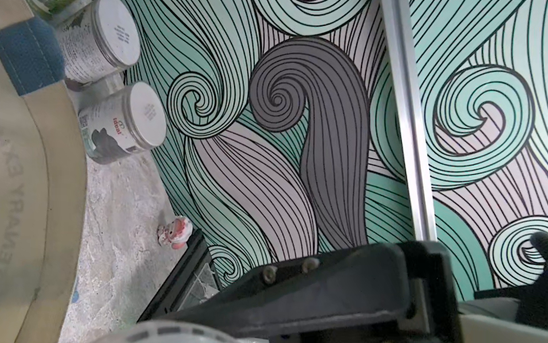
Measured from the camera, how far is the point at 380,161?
0.711 m

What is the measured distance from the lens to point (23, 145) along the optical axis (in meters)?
0.247

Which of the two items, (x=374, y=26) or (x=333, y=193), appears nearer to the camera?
(x=374, y=26)

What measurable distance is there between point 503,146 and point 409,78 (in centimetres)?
17.1

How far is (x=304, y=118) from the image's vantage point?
2.314 feet

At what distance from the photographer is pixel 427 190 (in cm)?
68.7

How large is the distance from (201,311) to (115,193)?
19.27 inches

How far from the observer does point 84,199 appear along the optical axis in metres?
0.240

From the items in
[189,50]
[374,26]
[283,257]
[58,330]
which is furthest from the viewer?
[283,257]

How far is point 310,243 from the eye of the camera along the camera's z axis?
79.0 centimetres

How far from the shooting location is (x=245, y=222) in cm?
79.5

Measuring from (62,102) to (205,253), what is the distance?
1.858 ft

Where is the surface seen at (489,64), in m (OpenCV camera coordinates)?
(0.270, -0.124, 0.641)

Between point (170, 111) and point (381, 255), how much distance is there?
2.144ft

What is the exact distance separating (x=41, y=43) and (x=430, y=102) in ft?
1.855

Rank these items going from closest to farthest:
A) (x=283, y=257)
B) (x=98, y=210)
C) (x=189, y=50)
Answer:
(x=98, y=210), (x=189, y=50), (x=283, y=257)

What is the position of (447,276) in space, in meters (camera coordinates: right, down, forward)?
(0.057, 0.035, 0.148)

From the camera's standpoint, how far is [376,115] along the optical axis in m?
0.686

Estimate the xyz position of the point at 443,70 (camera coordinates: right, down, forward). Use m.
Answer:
(0.221, -0.122, 0.650)

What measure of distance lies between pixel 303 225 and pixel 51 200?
1.908ft

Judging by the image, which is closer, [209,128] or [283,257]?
[209,128]

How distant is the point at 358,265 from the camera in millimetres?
133

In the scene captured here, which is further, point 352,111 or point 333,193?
point 333,193
